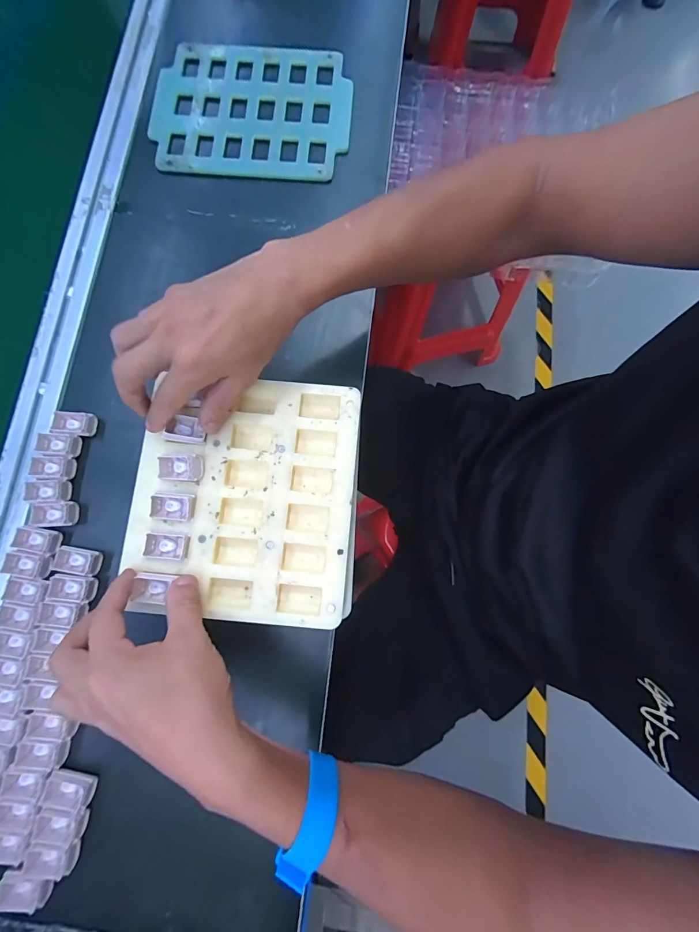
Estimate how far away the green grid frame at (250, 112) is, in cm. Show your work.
Endpoints: (152, 103), (352, 115)
Physical size ≈ 23.0 cm
Apparent size = sqrt((352 - 152)^2 + (115 - 103)^2) = 200 px
Focal length ≈ 380 px
Depth = focal length * physical size / apparent size = 380 * 23.0 / 200 = 43.7 cm
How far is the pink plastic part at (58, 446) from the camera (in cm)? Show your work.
Endpoints: (36, 441), (81, 447)
Physical size ≈ 4.3 cm
Apparent size = sqrt((81 - 36)^2 + (447 - 441)^2) = 45 px
Depth = focal length * physical size / apparent size = 380 * 4.3 / 45 = 36.3 cm
